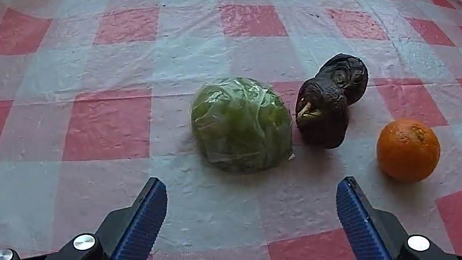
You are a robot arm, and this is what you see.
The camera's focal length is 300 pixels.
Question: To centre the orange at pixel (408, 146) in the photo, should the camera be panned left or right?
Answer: right

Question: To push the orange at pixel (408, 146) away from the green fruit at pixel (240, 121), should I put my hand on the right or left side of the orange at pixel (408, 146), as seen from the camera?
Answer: left

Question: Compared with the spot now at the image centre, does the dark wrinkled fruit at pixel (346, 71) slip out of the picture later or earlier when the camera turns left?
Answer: earlier

